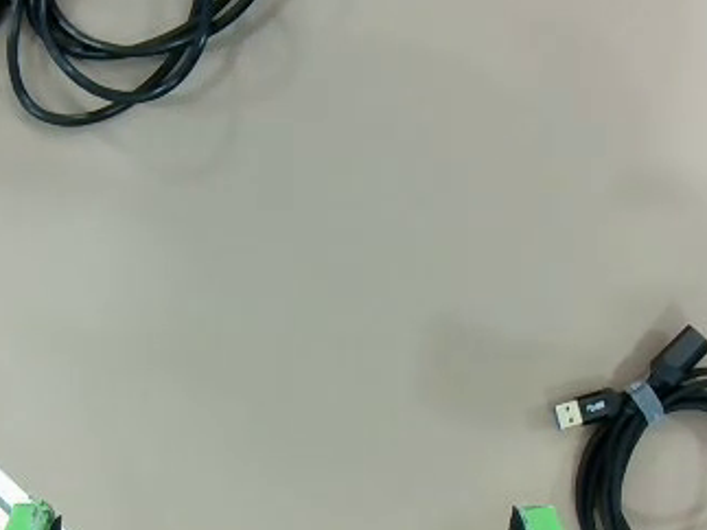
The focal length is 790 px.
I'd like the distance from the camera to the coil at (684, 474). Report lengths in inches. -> About 15.5 in
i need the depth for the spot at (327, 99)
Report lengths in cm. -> About 39.9 cm
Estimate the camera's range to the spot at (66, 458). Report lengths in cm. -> About 37.6 cm
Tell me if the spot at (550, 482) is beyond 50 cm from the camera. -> No
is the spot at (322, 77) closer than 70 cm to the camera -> Yes
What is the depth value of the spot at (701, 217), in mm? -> About 405 mm
